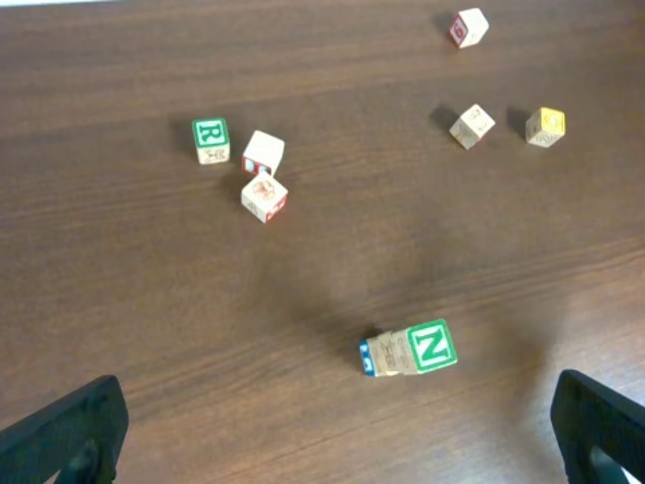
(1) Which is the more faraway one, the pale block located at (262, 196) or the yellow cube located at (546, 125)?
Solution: yellow cube
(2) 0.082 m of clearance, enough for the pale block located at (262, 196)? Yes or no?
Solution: Yes
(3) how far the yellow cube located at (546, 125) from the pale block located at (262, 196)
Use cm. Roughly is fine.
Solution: 33
